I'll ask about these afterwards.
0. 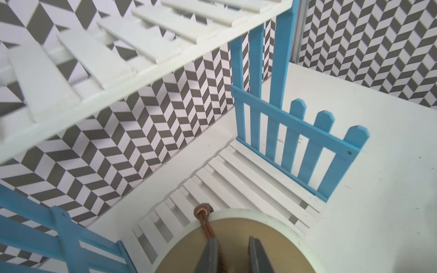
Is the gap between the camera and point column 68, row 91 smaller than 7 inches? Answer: Yes.
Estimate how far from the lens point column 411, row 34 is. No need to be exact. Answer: Roughly 17 inches.
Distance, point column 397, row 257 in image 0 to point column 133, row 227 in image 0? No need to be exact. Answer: Roughly 17 inches.
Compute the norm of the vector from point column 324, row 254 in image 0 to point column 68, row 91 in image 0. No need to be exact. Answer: Roughly 14 inches.
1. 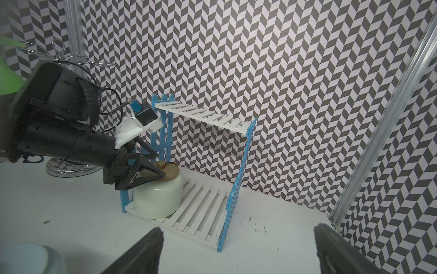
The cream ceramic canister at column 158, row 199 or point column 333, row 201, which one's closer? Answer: The cream ceramic canister at column 158, row 199.
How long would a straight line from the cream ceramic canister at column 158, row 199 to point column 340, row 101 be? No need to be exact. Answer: Roughly 25 inches.
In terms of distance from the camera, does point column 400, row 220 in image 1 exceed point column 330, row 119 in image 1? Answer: No.
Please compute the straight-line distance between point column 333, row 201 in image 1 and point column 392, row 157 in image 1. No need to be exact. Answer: Roughly 10 inches.
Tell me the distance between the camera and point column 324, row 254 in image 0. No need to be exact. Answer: Roughly 11 inches.
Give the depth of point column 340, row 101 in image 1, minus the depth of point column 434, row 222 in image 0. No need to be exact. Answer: 9 inches.
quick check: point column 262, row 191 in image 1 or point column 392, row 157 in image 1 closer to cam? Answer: Point column 392, row 157 in image 1.
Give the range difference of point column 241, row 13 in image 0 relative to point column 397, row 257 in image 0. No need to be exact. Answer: Roughly -4 inches.
